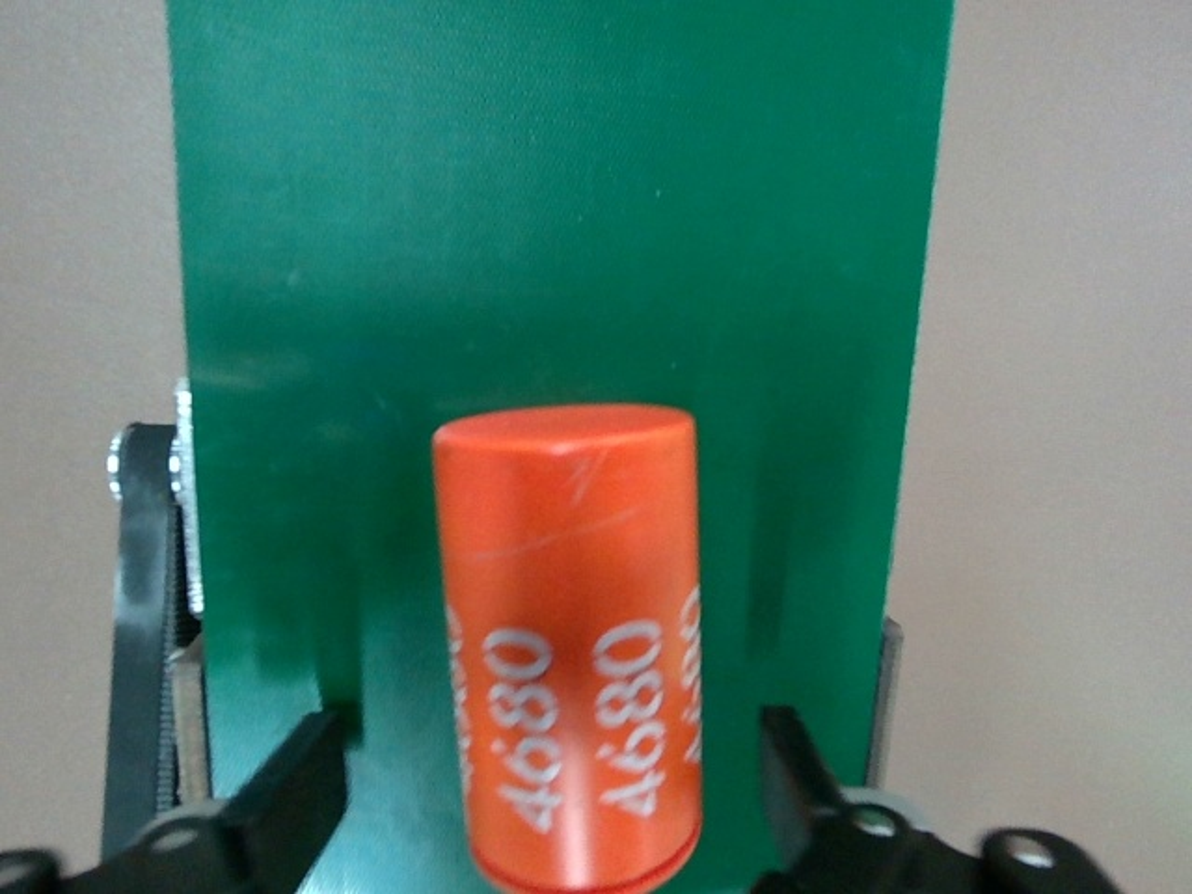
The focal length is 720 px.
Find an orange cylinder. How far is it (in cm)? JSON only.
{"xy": [568, 529], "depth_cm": 11.4}
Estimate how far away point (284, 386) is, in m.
0.14
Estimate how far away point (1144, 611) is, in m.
0.28
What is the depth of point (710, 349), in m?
0.15
